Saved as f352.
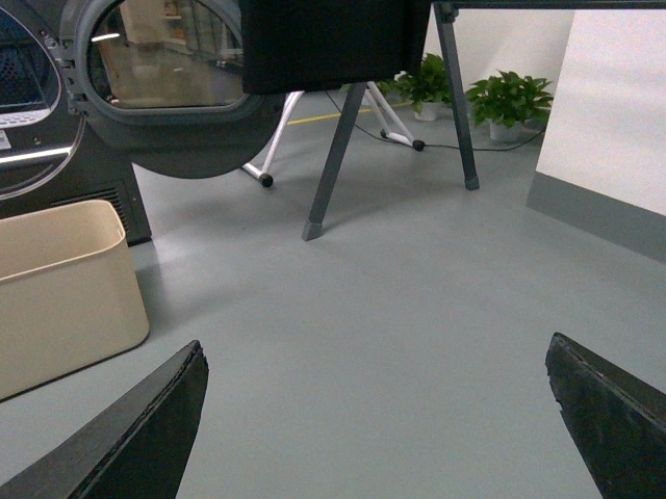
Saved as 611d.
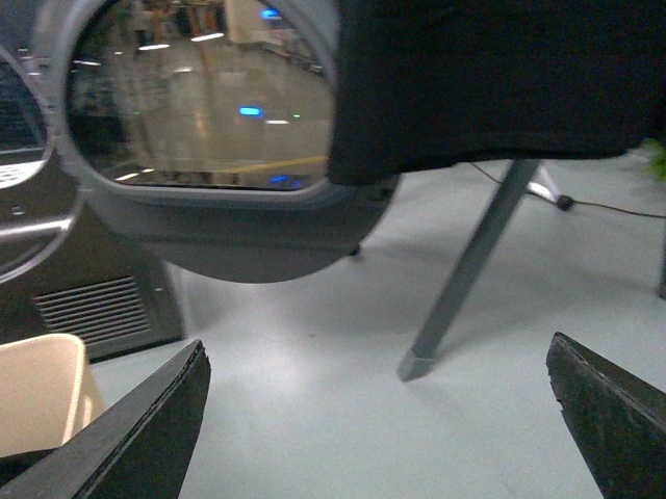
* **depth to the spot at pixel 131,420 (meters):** 0.071
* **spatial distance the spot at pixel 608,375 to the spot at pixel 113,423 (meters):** 0.093
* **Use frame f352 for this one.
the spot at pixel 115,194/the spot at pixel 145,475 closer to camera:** spot at pixel 145,475
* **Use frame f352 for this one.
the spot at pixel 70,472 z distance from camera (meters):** 0.062
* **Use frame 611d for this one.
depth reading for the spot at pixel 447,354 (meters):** 0.815
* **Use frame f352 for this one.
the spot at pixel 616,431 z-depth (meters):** 0.078
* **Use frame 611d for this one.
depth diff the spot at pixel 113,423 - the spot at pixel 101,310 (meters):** -0.712
